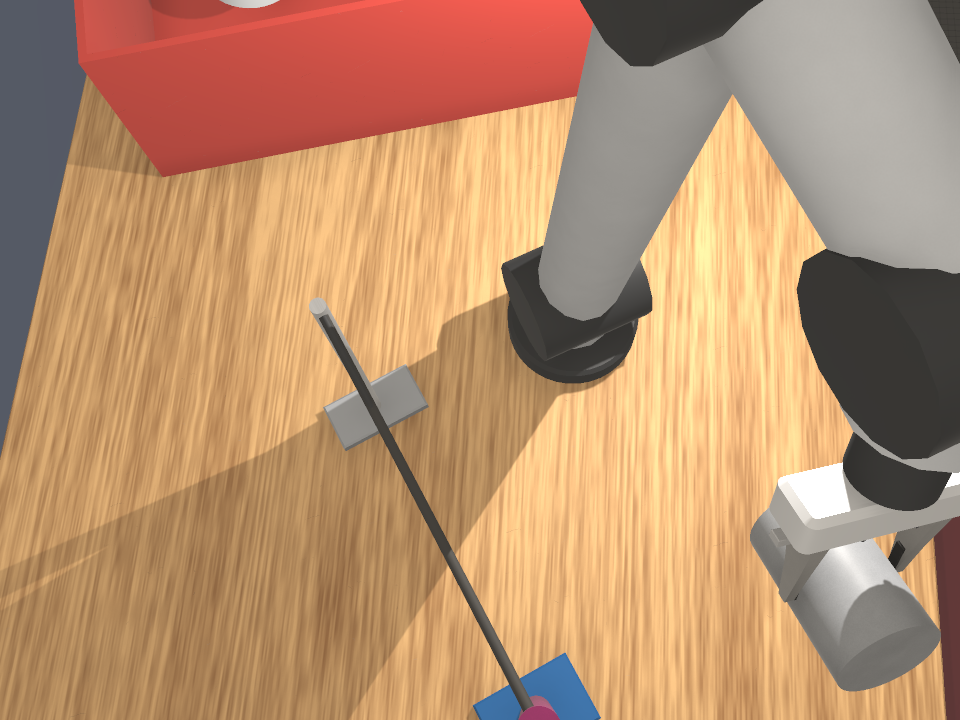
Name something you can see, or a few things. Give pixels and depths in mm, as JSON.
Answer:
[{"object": "mug", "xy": [855, 611], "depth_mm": 550}]

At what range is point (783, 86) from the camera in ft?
1.230

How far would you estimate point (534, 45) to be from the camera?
3.351 ft

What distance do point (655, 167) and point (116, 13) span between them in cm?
73.9

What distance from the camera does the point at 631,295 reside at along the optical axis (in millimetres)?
910

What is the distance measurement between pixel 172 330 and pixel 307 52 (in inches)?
13.13

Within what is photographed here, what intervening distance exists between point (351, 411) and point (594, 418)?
252 millimetres

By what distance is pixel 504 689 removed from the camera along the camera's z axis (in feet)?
3.012

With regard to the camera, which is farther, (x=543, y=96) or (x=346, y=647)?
(x=543, y=96)

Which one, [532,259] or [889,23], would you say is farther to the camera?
[532,259]

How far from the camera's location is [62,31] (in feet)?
5.364

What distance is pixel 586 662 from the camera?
0.936 meters

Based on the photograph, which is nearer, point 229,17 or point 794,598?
point 794,598

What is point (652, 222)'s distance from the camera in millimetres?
657

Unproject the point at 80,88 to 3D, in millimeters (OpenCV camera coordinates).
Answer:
(-700, -475, 1706)

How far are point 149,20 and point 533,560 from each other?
2.563ft

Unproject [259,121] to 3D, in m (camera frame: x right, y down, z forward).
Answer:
(-0.239, -0.258, 1.055)

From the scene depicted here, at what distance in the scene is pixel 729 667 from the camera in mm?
928
